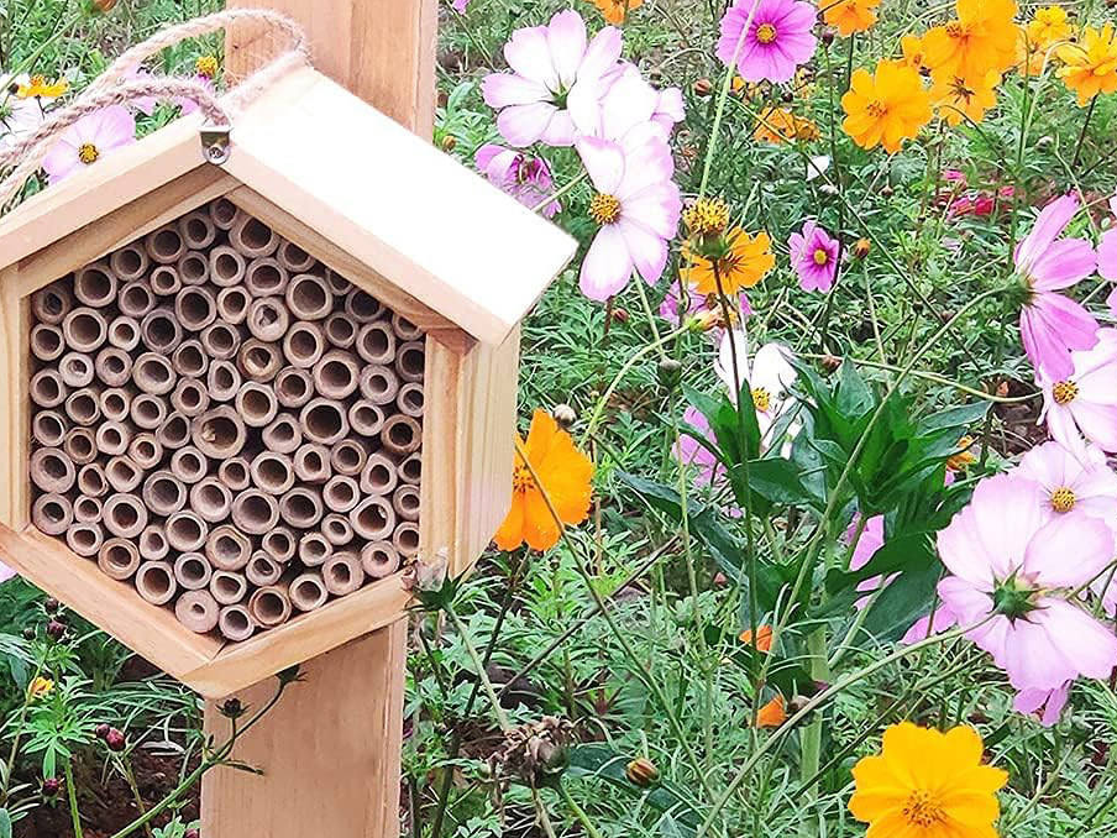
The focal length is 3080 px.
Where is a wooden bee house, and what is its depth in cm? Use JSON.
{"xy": [255, 378], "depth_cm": 89.4}
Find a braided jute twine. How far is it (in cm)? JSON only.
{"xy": [66, 115], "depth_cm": 87.7}
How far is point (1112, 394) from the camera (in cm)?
110.0
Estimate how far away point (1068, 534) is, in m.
0.939
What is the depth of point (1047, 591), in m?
0.944
